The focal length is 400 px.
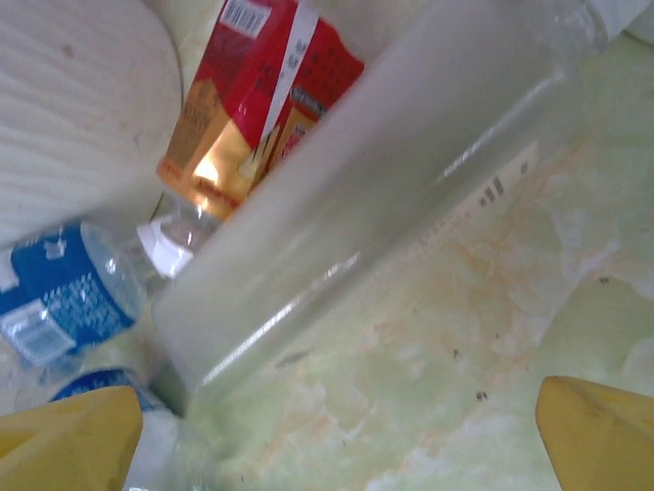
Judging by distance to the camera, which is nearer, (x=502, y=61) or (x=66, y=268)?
(x=502, y=61)

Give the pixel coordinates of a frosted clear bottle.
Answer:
[368,195]

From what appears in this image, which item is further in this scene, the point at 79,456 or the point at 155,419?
the point at 155,419

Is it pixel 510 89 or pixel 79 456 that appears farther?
pixel 510 89

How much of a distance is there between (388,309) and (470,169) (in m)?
0.082

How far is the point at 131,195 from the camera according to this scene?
0.774 feet

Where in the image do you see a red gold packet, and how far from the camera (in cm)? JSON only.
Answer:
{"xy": [257, 92], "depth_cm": 15.3}

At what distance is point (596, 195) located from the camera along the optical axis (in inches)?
5.61

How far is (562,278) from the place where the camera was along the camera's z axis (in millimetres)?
145

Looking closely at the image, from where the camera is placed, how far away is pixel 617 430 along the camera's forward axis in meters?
0.067

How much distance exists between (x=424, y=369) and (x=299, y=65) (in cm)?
13.2

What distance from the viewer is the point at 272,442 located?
0.199 m

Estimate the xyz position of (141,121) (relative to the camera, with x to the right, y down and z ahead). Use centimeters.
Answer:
(-10.8, -7.2, 22.6)

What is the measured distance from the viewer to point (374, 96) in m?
0.129

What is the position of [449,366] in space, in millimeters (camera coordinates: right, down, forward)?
(49, 49, 162)

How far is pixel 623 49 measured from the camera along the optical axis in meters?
0.143

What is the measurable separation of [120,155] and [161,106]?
41 millimetres

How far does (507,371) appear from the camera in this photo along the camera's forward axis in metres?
0.151

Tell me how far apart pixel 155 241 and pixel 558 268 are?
0.610ft
